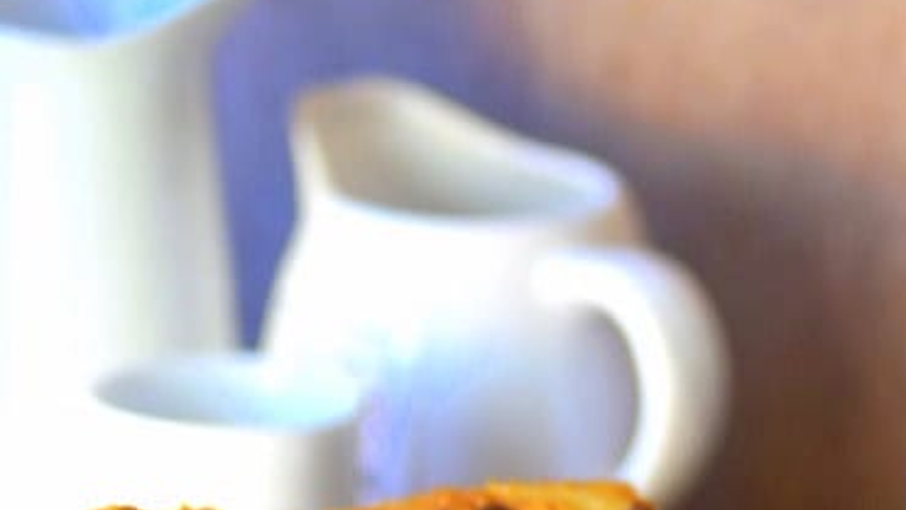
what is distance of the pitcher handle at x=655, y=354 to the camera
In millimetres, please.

876 millimetres

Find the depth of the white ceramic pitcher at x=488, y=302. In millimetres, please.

889 millimetres

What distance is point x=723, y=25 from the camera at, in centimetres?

98.2 centimetres

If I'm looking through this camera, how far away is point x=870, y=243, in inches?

39.0 inches

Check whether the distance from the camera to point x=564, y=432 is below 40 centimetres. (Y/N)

N

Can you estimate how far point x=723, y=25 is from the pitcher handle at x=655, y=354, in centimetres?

14.0 centimetres

